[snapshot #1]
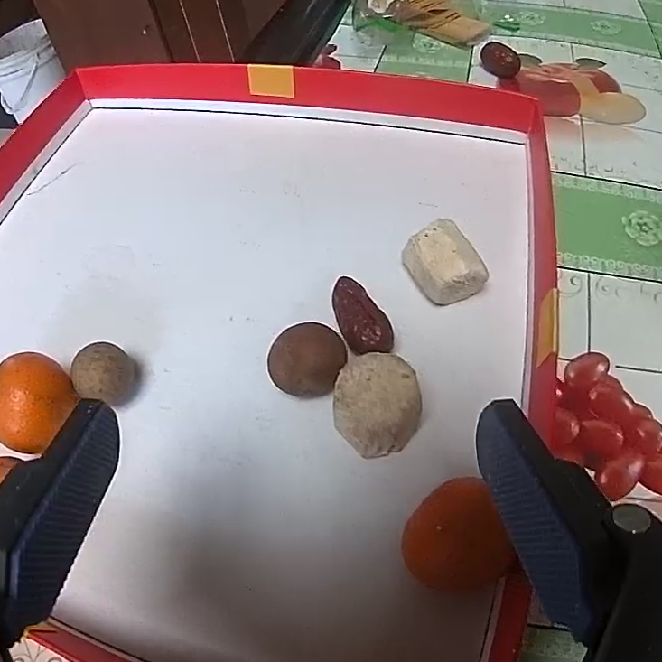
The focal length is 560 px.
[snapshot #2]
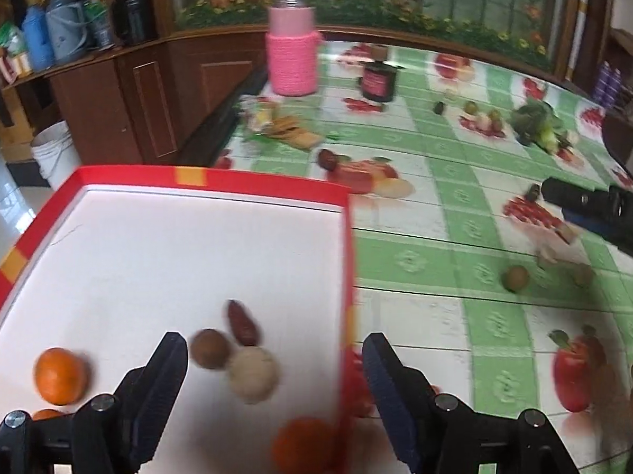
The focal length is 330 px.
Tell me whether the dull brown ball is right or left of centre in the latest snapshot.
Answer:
Right
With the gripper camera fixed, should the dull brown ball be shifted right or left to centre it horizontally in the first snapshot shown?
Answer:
Right
